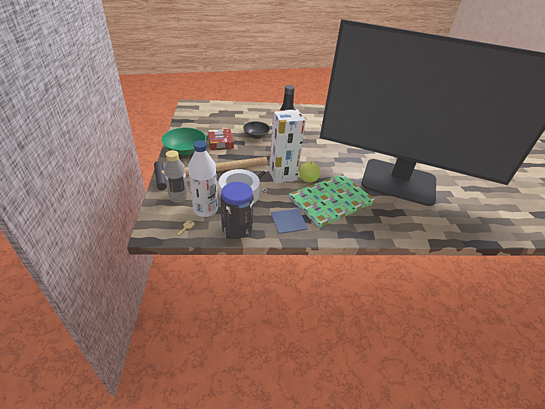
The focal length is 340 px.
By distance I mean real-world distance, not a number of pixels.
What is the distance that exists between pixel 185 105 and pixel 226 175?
56.3 centimetres

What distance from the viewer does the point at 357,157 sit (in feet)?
3.79

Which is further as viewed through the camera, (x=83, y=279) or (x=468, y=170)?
(x=83, y=279)

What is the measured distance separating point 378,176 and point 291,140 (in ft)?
1.06

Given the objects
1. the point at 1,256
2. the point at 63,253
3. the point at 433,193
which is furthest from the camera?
the point at 1,256

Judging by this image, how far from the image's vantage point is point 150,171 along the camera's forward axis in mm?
2471

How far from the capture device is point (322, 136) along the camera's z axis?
3.487ft

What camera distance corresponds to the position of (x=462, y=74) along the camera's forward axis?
0.82 m

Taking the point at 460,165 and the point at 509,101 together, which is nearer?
the point at 509,101

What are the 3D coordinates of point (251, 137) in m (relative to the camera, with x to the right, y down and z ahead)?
(-0.076, -0.236, 1.190)

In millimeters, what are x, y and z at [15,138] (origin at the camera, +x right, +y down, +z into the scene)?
(-561, -145, 737)

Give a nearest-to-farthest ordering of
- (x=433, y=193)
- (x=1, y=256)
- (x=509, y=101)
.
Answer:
(x=509, y=101), (x=433, y=193), (x=1, y=256)

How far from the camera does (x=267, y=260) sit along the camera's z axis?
192.9cm

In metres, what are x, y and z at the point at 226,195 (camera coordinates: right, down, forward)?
(-0.105, -0.019, 0.768)

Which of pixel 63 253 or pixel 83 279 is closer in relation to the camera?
pixel 63 253

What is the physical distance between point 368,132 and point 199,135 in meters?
0.55

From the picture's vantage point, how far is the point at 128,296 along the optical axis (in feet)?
4.88

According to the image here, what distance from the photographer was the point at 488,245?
2.900 ft

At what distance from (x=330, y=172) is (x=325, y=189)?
0.369 feet

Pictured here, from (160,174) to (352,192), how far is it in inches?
22.04

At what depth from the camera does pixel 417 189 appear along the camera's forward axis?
102.9 cm

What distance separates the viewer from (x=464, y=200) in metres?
1.02

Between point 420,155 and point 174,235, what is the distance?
72.5 cm
